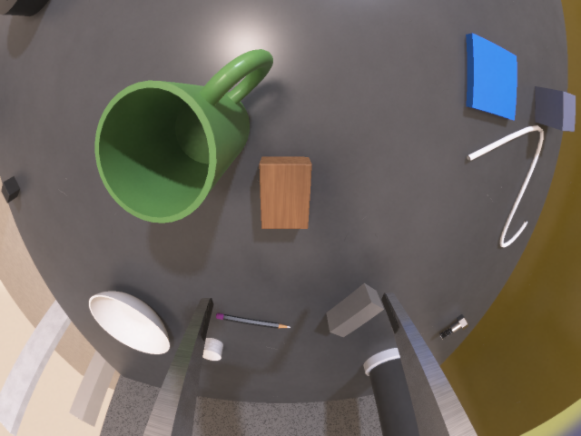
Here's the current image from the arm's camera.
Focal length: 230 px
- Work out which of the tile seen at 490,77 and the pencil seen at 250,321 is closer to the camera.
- Closer: the tile
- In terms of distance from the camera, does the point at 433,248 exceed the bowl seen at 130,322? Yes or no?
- No
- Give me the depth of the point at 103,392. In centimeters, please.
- Approximately 122.7 cm.
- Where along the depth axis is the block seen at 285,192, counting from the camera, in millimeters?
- I'd estimate 172 mm.
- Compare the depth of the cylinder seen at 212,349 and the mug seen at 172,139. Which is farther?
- The cylinder sits farther back.
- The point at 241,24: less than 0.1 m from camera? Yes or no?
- No
